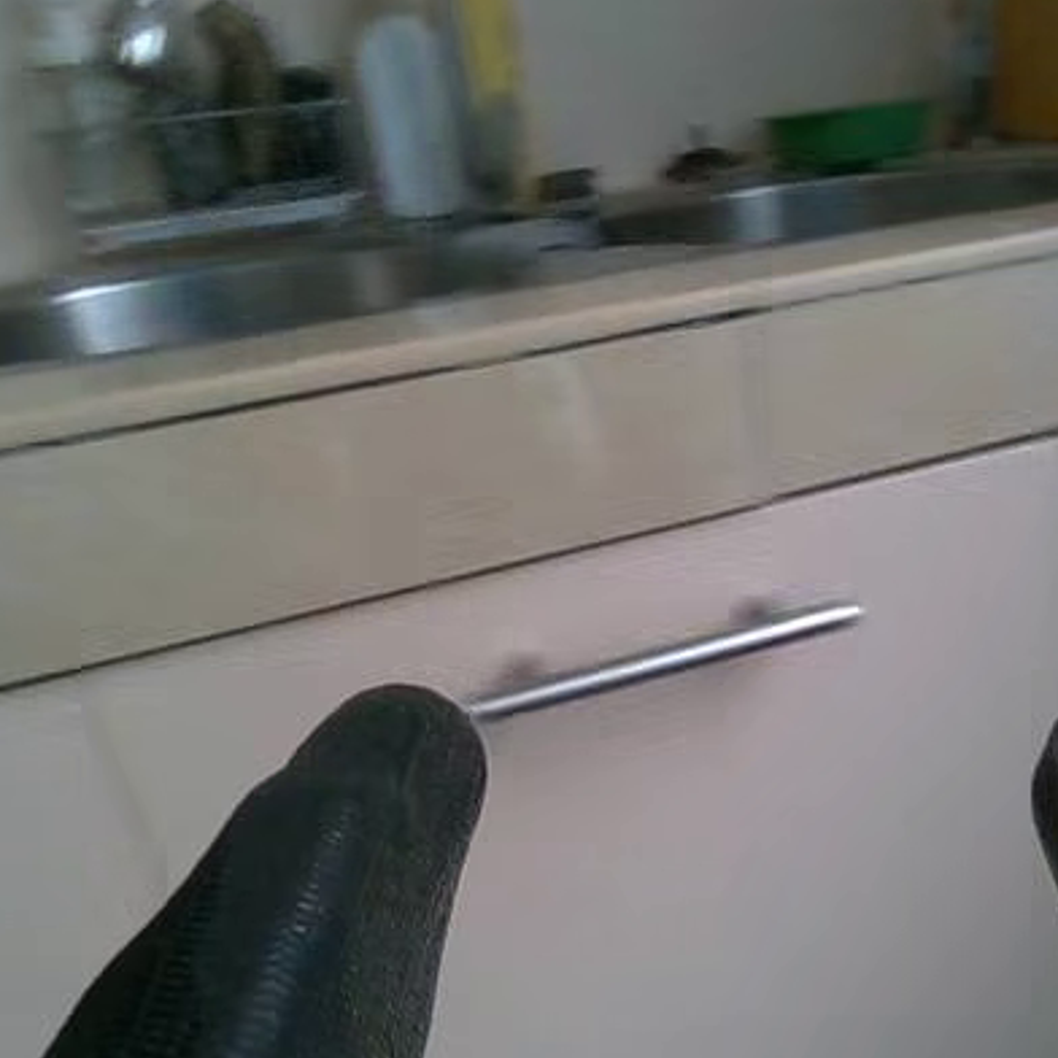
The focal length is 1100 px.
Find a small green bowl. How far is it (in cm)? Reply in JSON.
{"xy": [827, 141], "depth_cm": 87.1}
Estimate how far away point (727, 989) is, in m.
0.515
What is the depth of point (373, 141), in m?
0.800
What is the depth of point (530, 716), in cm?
40.8
